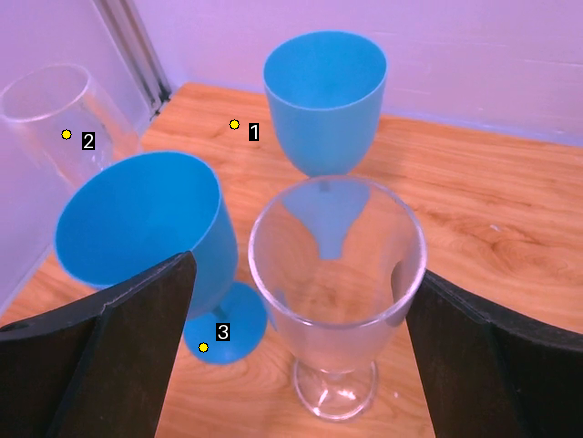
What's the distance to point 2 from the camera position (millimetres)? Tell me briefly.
About 216 millimeters from the camera.
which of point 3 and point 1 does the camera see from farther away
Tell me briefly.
That would be point 1.
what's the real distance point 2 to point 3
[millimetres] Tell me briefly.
About 191 millimeters.
